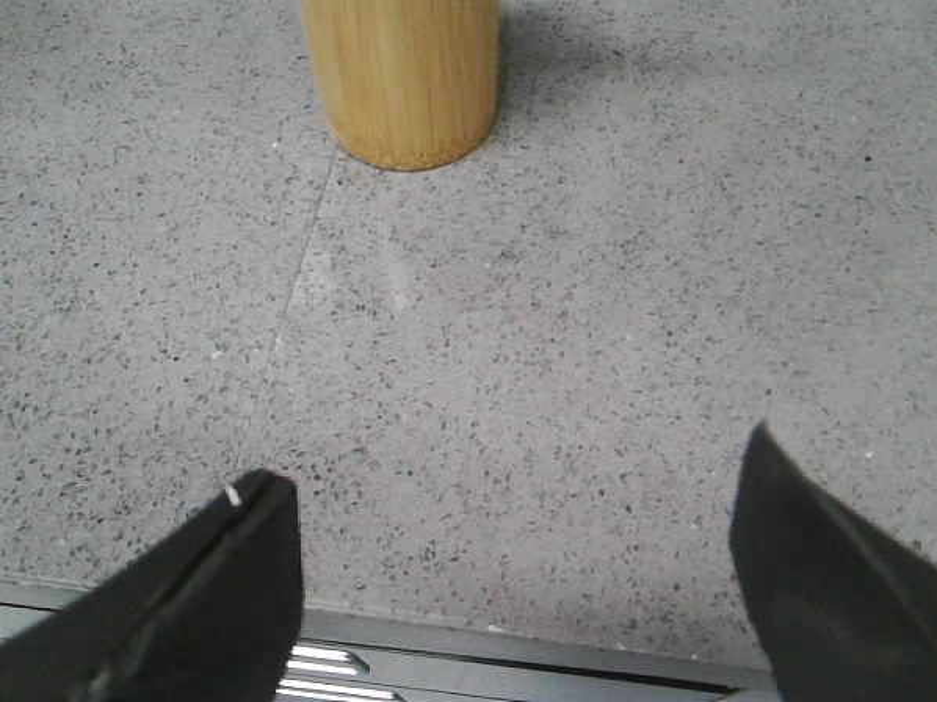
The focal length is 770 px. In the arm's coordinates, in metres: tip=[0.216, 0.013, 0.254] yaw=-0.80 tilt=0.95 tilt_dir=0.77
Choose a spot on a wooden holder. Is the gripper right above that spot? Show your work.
Wooden holder: at (398, 21)
Spot straight below the gripper: (523, 677)
Offset right in the picture: about -0.038 m
Offset up in the picture: about 0.200 m
Picture right, in the arm's axes = (cos(yaw), sin(yaw)) = (cos(-0.80), sin(-0.80)) = (0.697, -0.717)
Picture up, in the arm's axes = (-sin(yaw), cos(yaw)) = (0.717, 0.697)
Move = offset right * picture right + offset up * picture up = -0.038 * (0.697, -0.717) + 0.200 * (0.717, 0.697) = (0.117, 0.167) m
Target = tip + move = (0.216, 0.013) + (0.117, 0.167) = (0.333, 0.180) m
Distance to move = sqrt(0.117^2 + 0.167^2) = 0.204 m
Lined up (within 0.02 m)? 0.204 >= 0.02, so no
